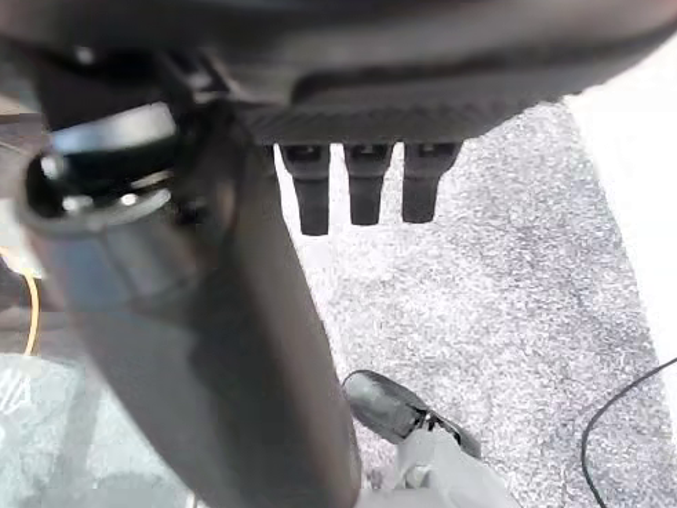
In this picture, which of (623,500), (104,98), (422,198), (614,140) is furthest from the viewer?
(614,140)

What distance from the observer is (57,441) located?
0.60 m

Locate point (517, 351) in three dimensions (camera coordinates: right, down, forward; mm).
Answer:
(234, 128, 556)

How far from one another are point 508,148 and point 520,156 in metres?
0.02

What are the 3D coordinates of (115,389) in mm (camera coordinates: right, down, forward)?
(-33, 20, 61)

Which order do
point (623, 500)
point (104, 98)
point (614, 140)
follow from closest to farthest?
point (104, 98), point (623, 500), point (614, 140)

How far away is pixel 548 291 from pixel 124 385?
60.5 centimetres

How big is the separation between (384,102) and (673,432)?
25.47 inches

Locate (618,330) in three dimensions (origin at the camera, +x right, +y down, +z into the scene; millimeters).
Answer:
(361, 99, 553)

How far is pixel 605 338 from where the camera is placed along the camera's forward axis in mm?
551

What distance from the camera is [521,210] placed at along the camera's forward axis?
0.62 metres

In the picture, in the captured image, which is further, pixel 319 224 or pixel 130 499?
pixel 130 499

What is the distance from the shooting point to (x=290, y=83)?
5.5cm

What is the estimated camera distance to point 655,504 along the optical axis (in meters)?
0.49

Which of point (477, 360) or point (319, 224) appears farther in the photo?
point (477, 360)

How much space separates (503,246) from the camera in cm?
60.0

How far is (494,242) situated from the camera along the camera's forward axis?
1.980 ft

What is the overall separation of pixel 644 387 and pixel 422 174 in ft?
1.86

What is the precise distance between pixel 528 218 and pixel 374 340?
283 mm

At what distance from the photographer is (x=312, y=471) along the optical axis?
0.08m

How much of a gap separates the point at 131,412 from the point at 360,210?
0.369 ft

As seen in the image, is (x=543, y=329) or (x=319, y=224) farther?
(x=543, y=329)

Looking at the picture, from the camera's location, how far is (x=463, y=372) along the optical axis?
553mm
